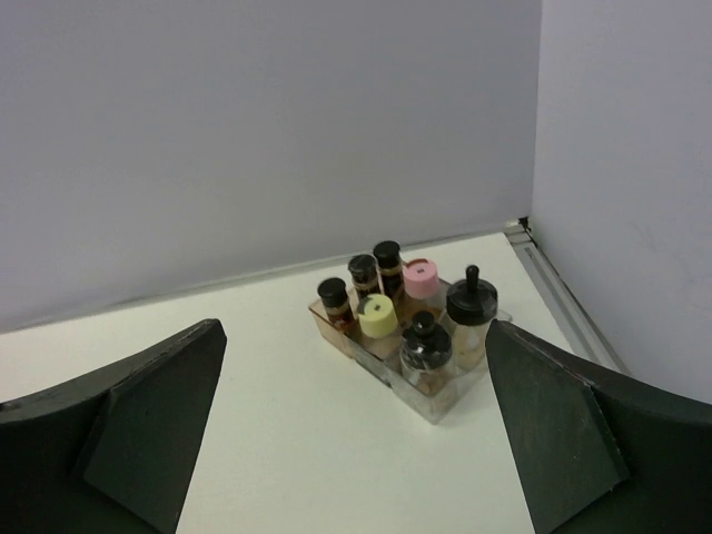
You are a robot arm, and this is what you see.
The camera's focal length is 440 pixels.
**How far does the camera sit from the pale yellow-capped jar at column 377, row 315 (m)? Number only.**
0.538

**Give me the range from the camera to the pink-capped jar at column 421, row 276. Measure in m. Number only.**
0.576

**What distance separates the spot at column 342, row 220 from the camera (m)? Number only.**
0.794

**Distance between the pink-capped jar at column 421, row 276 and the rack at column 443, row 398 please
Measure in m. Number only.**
0.157

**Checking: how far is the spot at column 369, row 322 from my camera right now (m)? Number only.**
0.536

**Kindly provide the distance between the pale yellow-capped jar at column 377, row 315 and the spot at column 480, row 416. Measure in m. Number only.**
0.173

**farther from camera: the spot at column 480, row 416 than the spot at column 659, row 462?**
Yes

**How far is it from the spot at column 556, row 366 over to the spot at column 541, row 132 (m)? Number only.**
0.676

